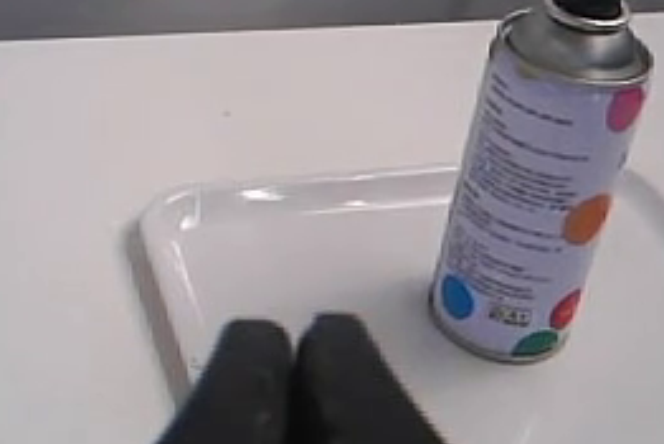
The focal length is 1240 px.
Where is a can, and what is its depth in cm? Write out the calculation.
Position in the image: (571, 72)
Edge pixels: (468, 138), (615, 178)
Span in pixels = sqrt((615 - 468)^2 + (178 - 138)^2) = 152 px
True span: about 5.9 cm
Distance = focal length * true span / span in pixels = 1240 * 5.9 / 152 = 48.1 cm
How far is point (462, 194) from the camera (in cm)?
52.1
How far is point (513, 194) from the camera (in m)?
0.492
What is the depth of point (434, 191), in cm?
64.6
